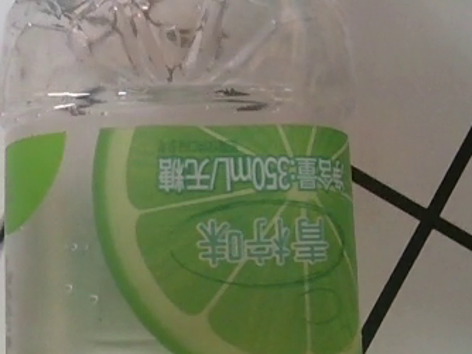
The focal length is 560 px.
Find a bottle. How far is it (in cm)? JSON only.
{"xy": [184, 346], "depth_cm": 7.2}
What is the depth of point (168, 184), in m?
0.075
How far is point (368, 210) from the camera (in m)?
0.155
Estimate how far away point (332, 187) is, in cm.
8.0
